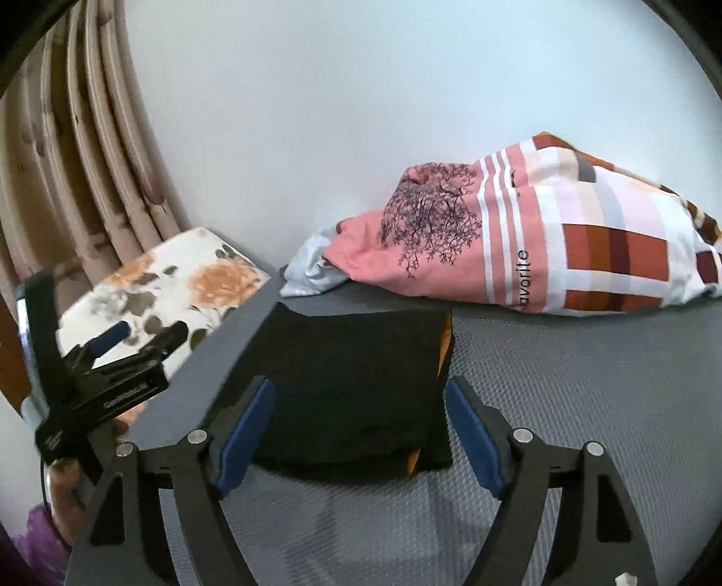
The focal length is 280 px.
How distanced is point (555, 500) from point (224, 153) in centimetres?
87.0

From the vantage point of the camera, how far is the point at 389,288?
40.5 cm

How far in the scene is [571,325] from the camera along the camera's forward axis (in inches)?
10.38

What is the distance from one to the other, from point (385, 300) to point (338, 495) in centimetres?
29.3

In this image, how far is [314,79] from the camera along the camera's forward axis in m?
0.391

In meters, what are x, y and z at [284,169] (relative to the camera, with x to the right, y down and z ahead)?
(-0.168, -0.303, 0.552)

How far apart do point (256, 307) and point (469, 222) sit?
0.429m

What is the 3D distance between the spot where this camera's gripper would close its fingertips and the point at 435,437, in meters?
0.133

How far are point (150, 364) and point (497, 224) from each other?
35.7cm

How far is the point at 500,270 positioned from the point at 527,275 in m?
0.033

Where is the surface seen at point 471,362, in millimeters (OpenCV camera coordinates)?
(122, 62, 281)

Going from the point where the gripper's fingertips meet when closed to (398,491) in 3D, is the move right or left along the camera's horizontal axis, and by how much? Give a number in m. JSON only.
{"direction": "right", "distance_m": 0.031}

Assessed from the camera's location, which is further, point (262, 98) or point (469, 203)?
point (262, 98)

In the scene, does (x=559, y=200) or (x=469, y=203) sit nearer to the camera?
(x=559, y=200)

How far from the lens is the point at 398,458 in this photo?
197 millimetres

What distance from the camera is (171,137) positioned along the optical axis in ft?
1.998

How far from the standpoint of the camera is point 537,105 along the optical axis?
27.6cm

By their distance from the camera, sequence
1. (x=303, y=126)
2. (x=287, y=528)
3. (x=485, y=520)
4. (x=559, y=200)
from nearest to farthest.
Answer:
(x=485, y=520)
(x=287, y=528)
(x=559, y=200)
(x=303, y=126)

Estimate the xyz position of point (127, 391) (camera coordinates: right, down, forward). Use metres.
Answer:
(-0.148, 0.055, 0.125)

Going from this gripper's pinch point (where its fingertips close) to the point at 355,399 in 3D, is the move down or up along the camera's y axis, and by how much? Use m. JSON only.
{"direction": "down", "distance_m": 0.052}

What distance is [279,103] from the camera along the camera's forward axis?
44.7 cm

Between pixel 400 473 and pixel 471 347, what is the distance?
6.48 inches

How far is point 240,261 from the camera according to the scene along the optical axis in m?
0.681

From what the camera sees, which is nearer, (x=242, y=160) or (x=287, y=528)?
(x=287, y=528)

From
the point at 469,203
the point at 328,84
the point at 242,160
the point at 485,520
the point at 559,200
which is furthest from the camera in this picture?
the point at 242,160

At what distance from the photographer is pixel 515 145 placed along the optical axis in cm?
32.1

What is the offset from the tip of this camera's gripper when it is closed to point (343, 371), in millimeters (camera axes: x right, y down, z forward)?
(-17, 33, 156)
